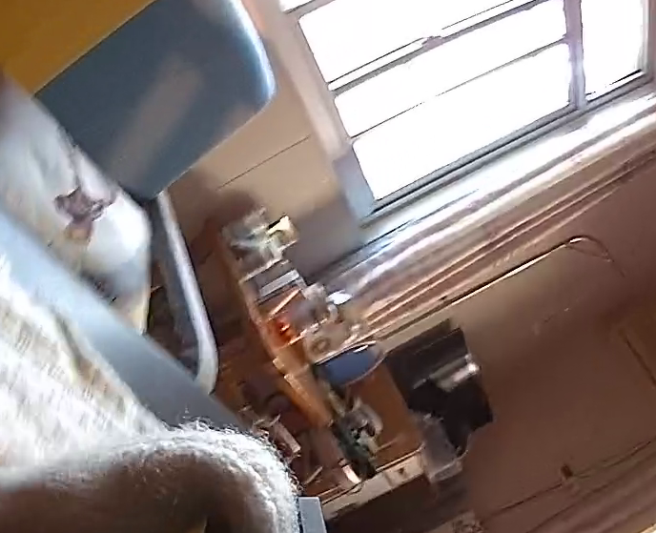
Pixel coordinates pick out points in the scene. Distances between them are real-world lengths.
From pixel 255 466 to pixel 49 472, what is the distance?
0.047m

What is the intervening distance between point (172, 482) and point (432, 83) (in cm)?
183.2

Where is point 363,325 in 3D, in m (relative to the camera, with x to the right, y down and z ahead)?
(0.123, 0.201, 2.008)

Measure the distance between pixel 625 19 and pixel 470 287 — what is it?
119.3 cm

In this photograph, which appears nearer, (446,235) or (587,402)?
(446,235)

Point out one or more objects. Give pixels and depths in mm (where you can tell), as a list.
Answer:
- pale cushion (71,184): 902 mm
- bright window (462,31)

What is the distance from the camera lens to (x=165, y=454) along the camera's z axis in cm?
11.1

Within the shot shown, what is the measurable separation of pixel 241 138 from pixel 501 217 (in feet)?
2.983

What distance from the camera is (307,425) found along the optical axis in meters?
1.799

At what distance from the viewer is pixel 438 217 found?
6.513 ft

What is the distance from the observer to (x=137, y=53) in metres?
1.007

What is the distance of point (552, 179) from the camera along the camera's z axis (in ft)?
6.243

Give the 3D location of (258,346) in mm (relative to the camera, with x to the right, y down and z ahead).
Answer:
(-169, 196, 1428)

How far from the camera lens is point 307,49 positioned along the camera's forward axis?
1.525 m

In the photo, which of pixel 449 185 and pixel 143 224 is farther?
pixel 449 185

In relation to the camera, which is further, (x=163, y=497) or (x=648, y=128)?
(x=648, y=128)

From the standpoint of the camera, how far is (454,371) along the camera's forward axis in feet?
9.528

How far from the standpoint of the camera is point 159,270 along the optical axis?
113.5 centimetres
